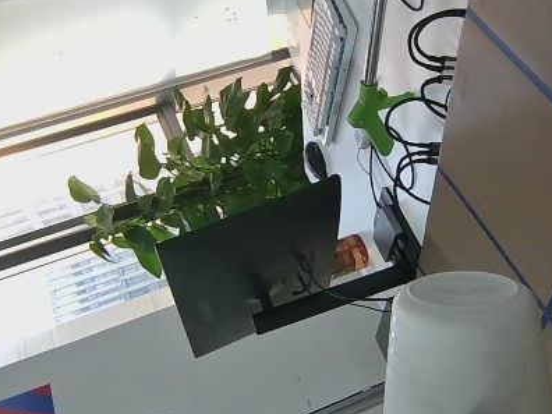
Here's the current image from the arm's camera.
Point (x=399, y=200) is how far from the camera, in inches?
It's about 47.0 in away.
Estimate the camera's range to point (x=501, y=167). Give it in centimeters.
It's roughly 68.2 cm from the lens.
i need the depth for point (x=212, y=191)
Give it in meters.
It's about 3.133 m away.
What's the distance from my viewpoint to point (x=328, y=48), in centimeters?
122.2 cm, roughly.
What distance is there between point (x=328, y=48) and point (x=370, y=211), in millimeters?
Somewhere around 371 mm.
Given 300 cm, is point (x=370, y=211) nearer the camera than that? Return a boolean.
True
